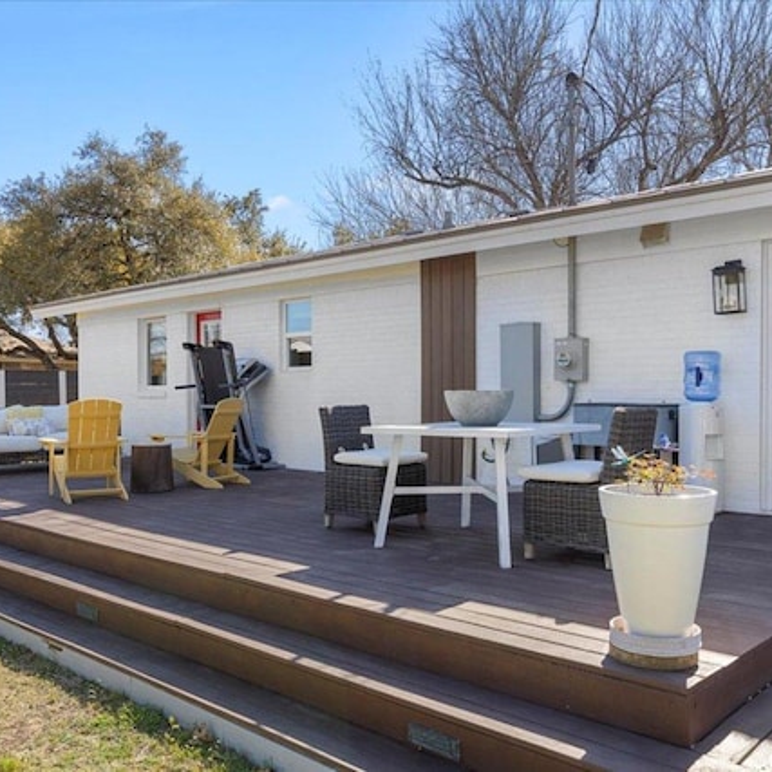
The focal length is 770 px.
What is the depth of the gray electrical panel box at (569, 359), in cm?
618.4
